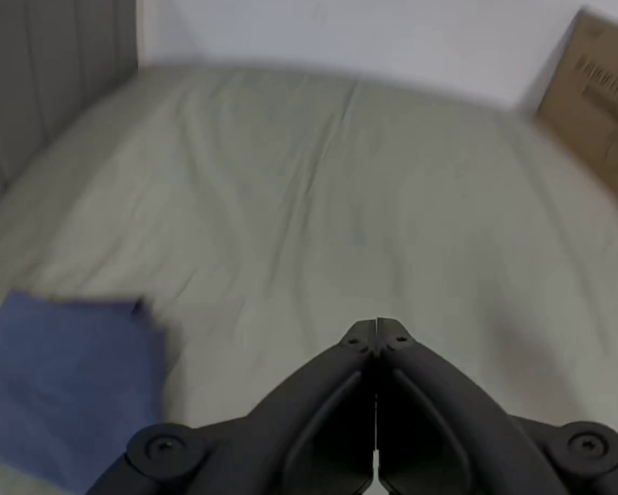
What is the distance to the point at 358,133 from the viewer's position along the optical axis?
0.640 metres

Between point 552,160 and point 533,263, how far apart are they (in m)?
0.617

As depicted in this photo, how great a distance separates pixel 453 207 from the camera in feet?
1.661

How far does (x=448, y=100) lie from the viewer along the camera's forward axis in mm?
935

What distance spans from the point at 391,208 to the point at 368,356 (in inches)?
16.55

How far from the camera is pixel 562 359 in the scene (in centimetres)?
31.0

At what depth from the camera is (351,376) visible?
81 millimetres

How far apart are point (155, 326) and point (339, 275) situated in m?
0.223

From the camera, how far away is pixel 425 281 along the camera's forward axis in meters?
0.391

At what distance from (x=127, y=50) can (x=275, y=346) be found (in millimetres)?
949

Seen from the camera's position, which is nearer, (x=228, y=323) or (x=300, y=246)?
(x=228, y=323)

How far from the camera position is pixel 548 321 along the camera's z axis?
35.2cm

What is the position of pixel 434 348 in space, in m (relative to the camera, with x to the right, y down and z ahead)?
(0.137, 0.120, 0.324)

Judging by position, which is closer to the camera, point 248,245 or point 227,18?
point 248,245

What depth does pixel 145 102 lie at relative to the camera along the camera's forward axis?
62.0 centimetres

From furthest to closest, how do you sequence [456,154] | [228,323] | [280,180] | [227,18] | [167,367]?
[227,18], [456,154], [280,180], [228,323], [167,367]

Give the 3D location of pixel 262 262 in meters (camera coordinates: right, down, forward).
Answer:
(-0.057, 0.019, 0.384)

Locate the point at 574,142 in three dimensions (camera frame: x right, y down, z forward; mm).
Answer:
(901, -335, 737)

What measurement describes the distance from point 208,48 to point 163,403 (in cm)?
97.2

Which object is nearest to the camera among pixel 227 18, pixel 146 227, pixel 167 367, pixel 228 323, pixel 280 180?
pixel 167 367

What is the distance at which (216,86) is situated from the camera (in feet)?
2.366

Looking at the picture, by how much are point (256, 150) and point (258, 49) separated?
52.9cm

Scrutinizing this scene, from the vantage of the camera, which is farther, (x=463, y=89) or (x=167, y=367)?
(x=463, y=89)
